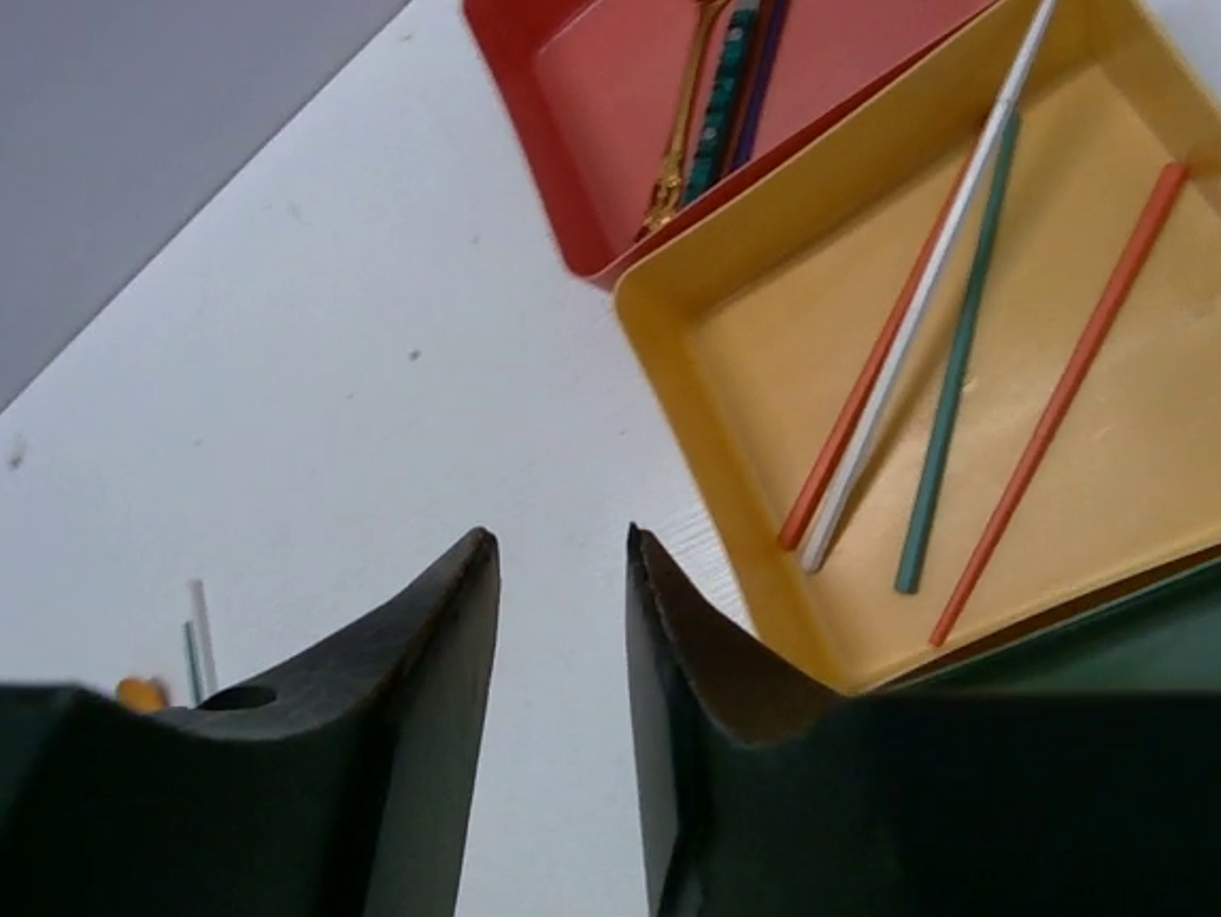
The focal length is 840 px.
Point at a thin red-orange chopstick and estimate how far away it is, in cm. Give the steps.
Pixel: (1175, 175)
Edges: (938, 646), (1179, 164)
Size in the image = sqrt((1179 - 938)**2 + (646 - 164)**2) = 539 px
True size ~ 18.8 cm
Distance from the camera = focal length * true size / size in the image = 840 * 18.8 / 539 = 29.3 cm
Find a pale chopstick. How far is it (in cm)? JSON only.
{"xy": [866, 432], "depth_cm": 32.4}
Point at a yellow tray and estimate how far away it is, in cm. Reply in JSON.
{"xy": [754, 315], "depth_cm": 36.7}
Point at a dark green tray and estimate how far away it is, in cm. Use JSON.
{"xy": [1198, 632], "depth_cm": 27.0}
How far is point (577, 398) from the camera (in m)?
0.414
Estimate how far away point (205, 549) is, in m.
0.559
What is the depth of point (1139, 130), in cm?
29.5
